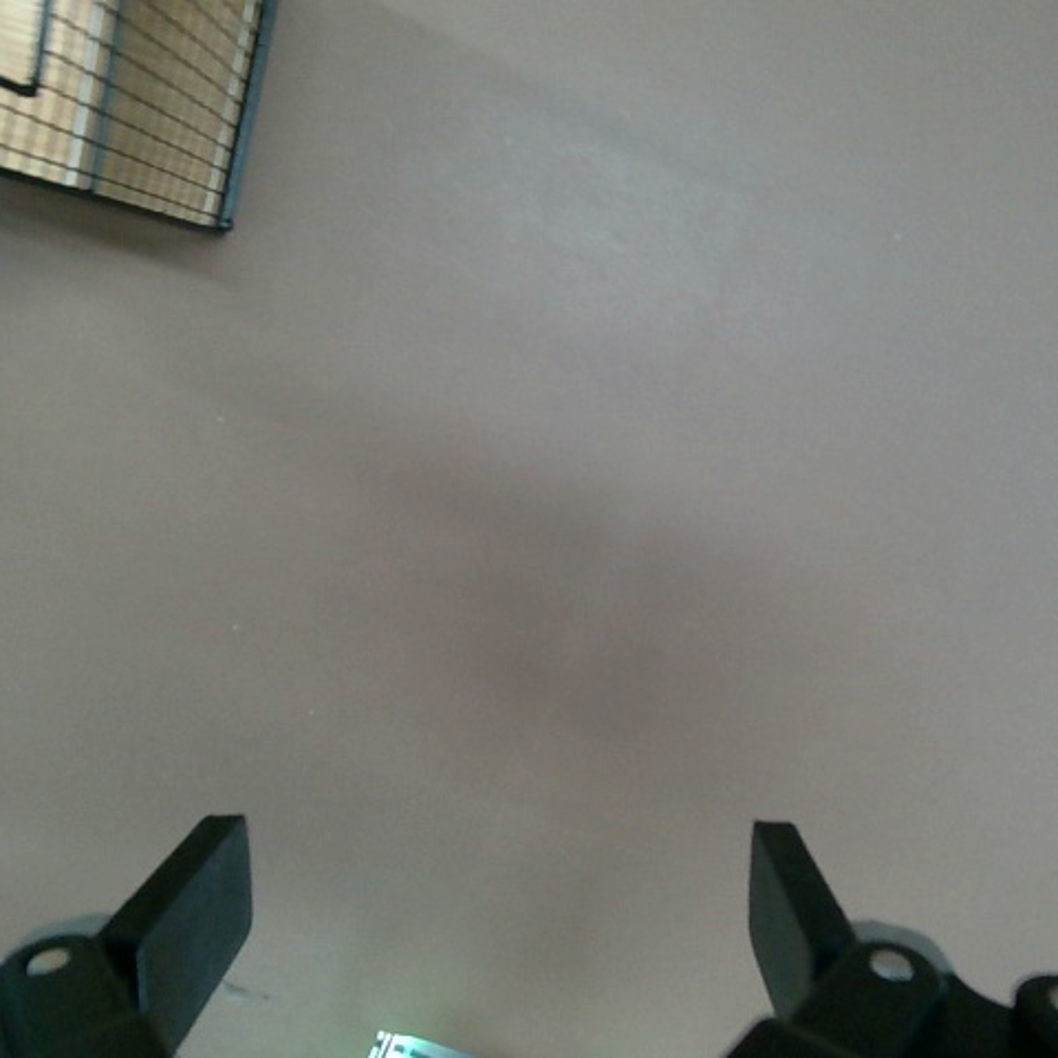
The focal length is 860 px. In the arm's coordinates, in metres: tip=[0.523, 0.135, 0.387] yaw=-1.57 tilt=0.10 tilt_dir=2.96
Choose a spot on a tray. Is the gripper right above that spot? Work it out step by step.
Tray: at (98, 111)
Where the gripper would land: (552, 496)
Gap right in the picture: about -0.188 m
Gap up in the picture: about 0.195 m
Picture right, in the arm's axes = (cos(yaw), sin(yaw)) = (cos(-1.57), sin(-1.57)) = (0.001, -1.000)
Picture up, in the arm's axes = (-sin(yaw), cos(yaw)) = (1.000, 0.001)
Move = gap right * picture right + gap up * picture up = -0.188 * (0.001, -1.000) + 0.195 * (1.000, 0.001) = (0.195, 0.188) m
Target = tip + move = (0.523, 0.135) + (0.195, 0.188) = (0.718, 0.323) m
Length of the move = sqrt(0.195^2 + 0.188^2) = 0.271 m
Lined up (within 0.02 m)? 0.271 >= 0.02, so no
